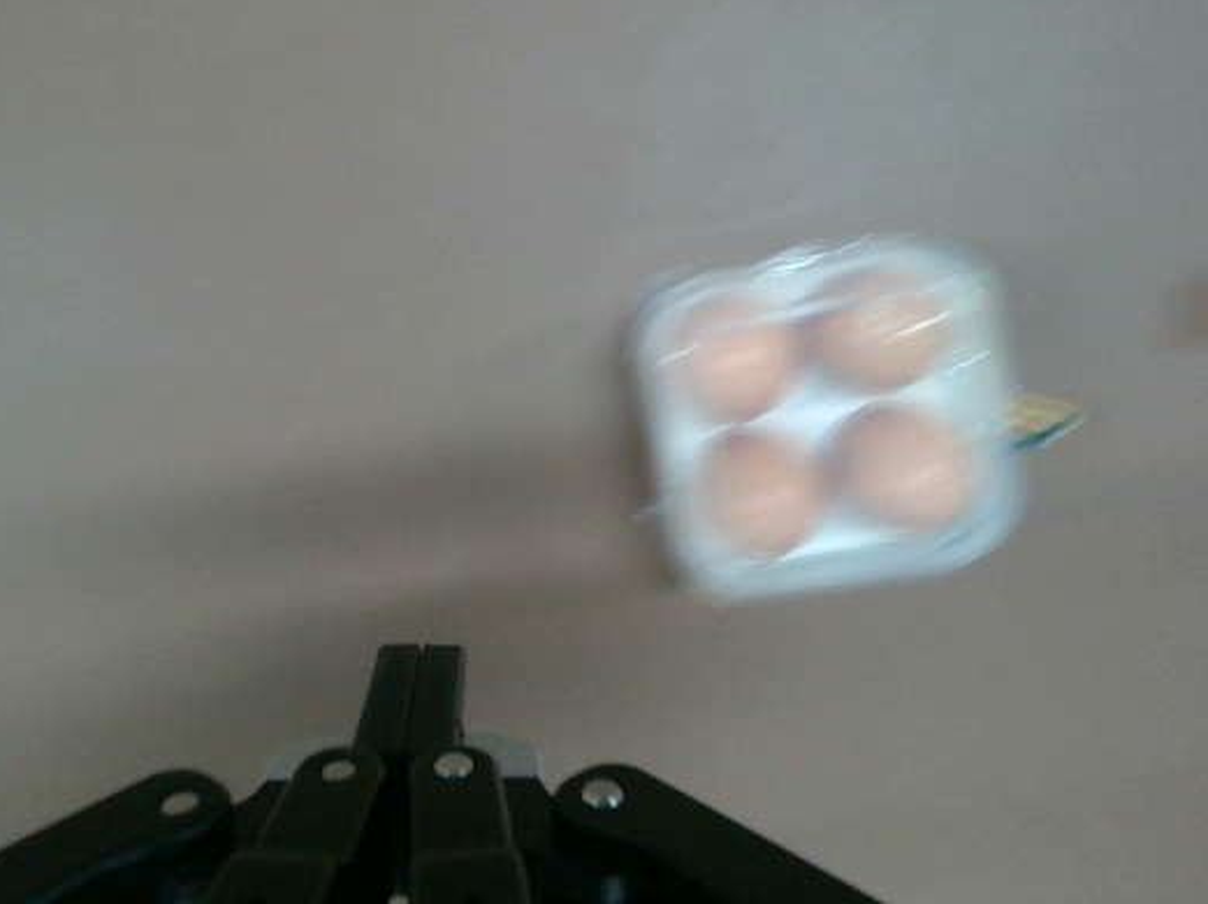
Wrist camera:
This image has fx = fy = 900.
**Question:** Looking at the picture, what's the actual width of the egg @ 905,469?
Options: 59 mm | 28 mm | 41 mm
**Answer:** 41 mm

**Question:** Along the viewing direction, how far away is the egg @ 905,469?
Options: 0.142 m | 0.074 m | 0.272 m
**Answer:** 0.272 m

